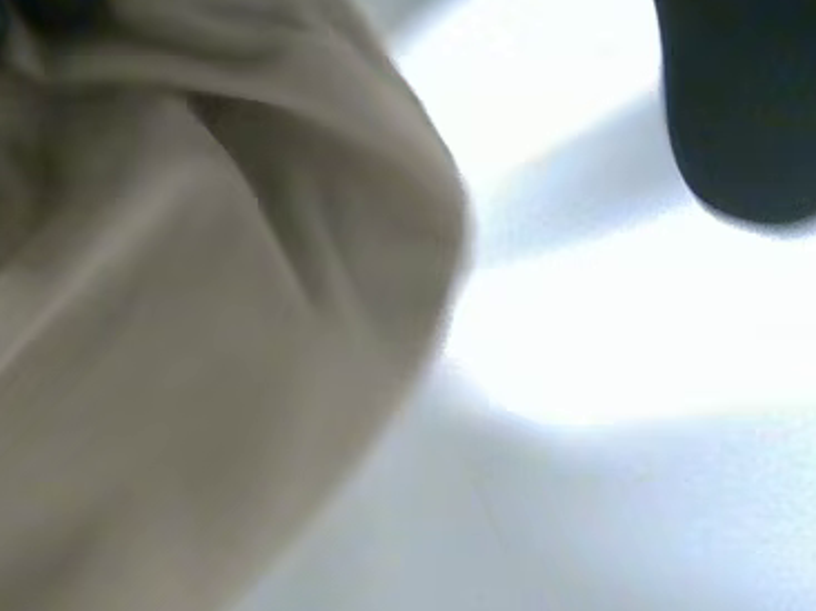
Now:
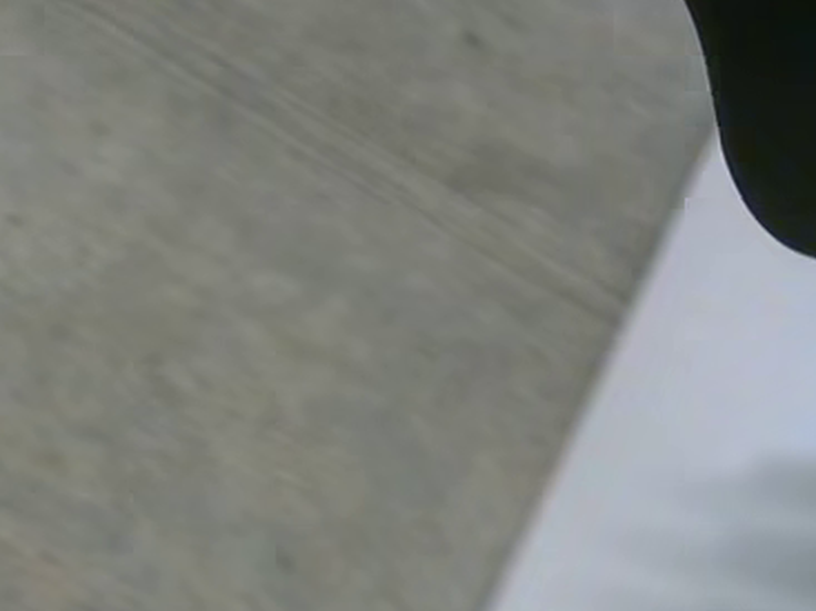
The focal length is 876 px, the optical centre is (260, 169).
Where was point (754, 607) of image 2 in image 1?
out of view
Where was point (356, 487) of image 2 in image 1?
out of view
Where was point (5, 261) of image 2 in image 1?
out of view
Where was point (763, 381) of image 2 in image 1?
out of view
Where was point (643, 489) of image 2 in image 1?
out of view
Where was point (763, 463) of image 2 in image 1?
out of view
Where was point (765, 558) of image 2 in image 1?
out of view
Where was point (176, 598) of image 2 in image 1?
out of view
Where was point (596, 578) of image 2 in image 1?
out of view
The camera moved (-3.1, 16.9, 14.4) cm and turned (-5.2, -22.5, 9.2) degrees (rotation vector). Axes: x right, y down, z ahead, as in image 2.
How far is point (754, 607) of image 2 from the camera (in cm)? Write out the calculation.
In image 1: out of view, so can't triangulate
Estimated depth ≈ 28.6 cm
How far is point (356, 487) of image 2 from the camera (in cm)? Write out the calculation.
In image 1: out of view, so can't triangulate
Estimated depth ≈ 44.9 cm
